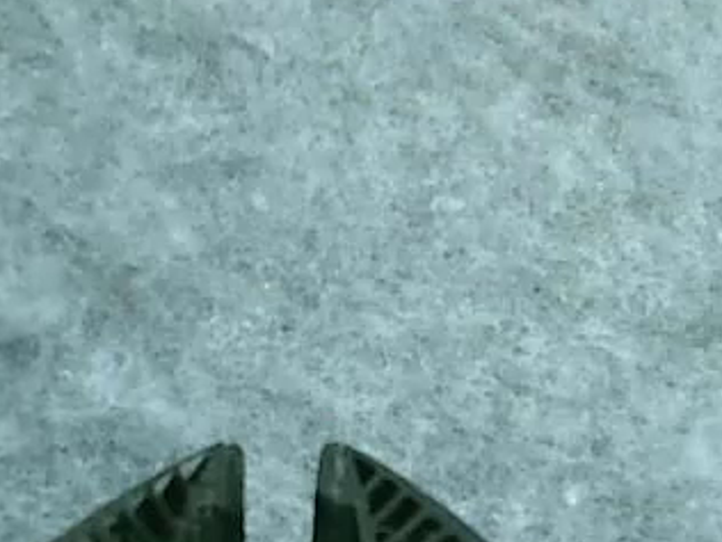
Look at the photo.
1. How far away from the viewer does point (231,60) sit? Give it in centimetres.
~16.7 cm
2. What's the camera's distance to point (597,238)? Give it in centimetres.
~17.8 cm
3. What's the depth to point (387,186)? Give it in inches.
~6.7 in
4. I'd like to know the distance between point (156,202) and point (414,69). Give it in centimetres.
~5.1 cm
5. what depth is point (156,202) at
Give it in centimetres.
~15.7 cm
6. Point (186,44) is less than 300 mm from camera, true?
yes
